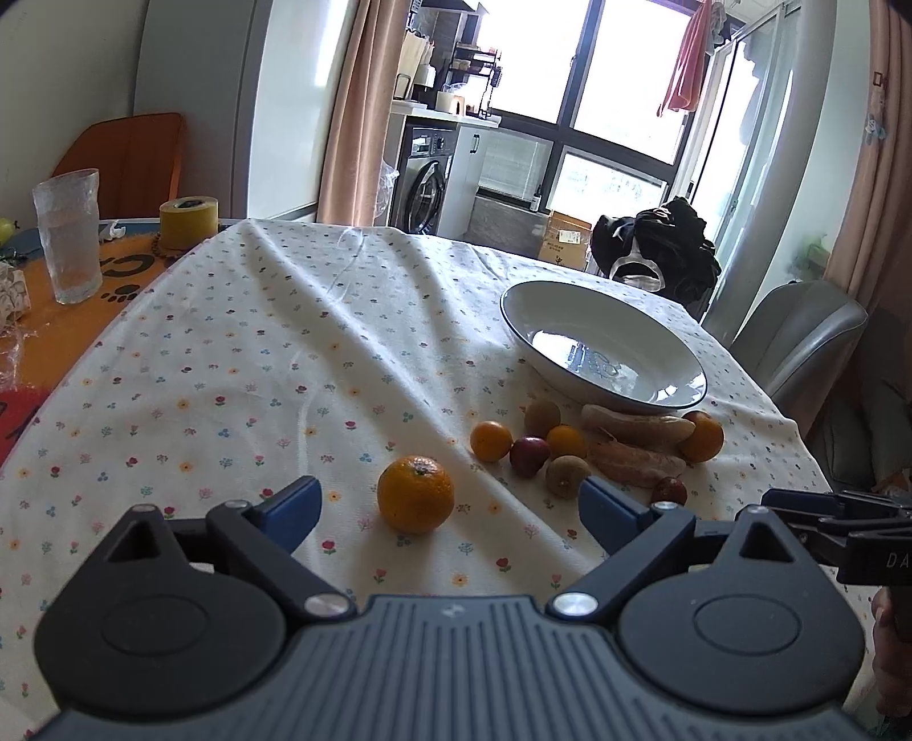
Supposing the image were spun a quarter turn four times, would the yellow tape roll lie to the right or left of the orange at (416, 503)?
A: right B: left
B
Which of the yellow tape roll or the orange at (416, 503) would come nearer the other if slid leftward in the camera's view?
A: the orange B: the yellow tape roll
A
Turn the image a quarter turn counterclockwise. Which of the orange at (416, 503) or the yellow tape roll would then be further right?
A: the yellow tape roll B: the orange
B
